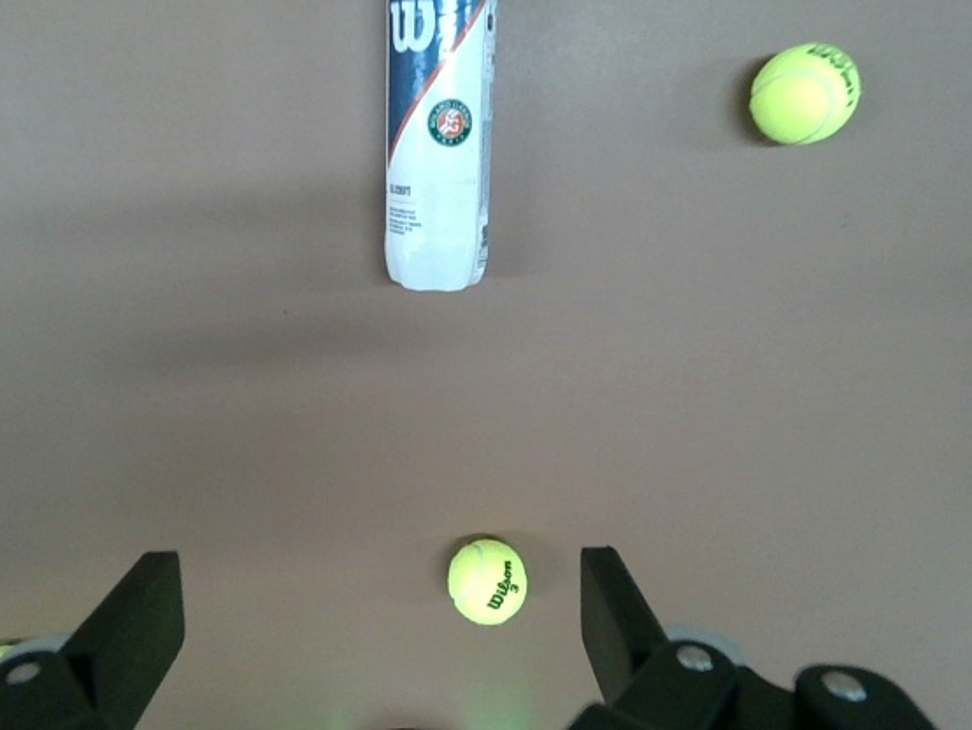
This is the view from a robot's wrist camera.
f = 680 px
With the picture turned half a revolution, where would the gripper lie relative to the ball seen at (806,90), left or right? right
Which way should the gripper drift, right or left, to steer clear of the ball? left
